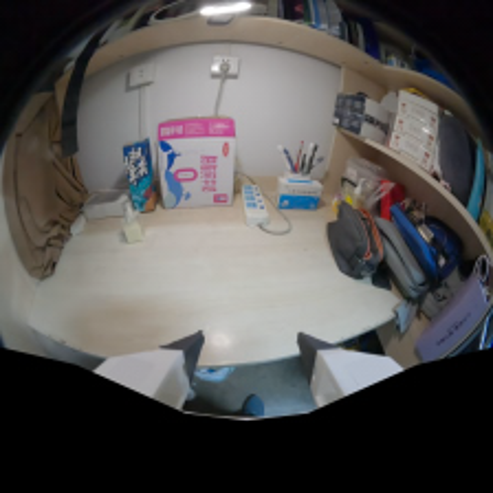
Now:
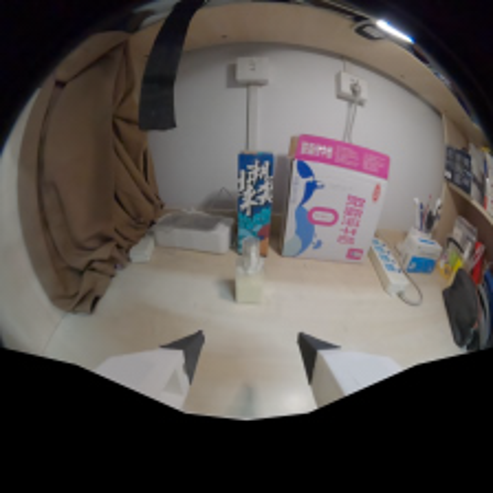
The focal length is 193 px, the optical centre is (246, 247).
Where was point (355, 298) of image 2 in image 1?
[213, 230]
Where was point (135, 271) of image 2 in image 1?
[75, 240]
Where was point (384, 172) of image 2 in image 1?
[230, 132]
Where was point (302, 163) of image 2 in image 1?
[163, 142]
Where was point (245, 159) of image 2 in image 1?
[126, 149]
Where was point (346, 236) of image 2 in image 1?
[208, 186]
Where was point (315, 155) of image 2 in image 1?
[171, 134]
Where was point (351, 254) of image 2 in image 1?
[217, 199]
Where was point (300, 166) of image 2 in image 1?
[162, 144]
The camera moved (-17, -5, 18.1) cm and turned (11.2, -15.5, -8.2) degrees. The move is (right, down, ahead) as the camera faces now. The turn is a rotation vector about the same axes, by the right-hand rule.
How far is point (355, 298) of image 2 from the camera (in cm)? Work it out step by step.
Match in image 1: (213, 230)
Lens distortion: too large to triangulate
Depth by eye ≈ 33.4 cm
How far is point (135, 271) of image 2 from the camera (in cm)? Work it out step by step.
Match in image 1: (75, 240)
Lens distortion: too large to triangulate
Depth by eye ≈ 38.6 cm
